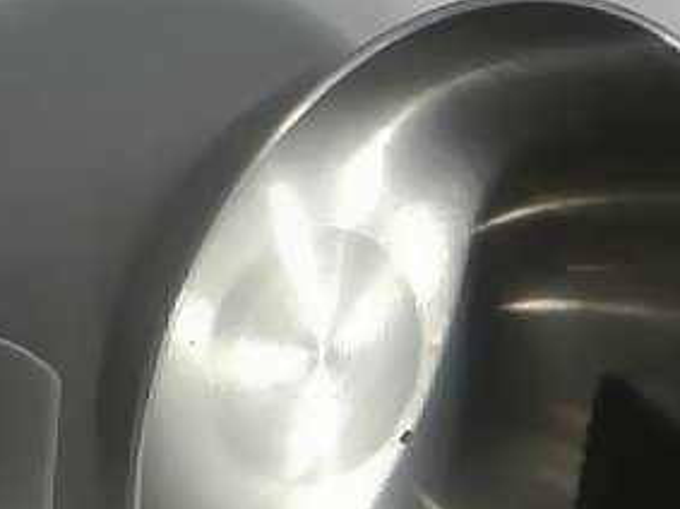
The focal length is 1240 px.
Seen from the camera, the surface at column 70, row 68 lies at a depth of 329 mm.
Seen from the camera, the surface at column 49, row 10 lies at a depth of 323 mm.
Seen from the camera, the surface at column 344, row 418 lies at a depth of 380 mm.
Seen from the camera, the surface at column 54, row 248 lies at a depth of 336 mm.
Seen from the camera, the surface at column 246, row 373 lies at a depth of 362 mm.
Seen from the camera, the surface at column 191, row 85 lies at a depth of 349 mm.
